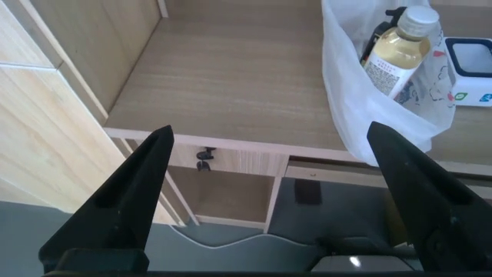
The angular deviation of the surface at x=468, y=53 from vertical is 83°.
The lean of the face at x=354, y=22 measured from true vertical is 20°.
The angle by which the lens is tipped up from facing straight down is 34°.
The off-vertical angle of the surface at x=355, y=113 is 4°.
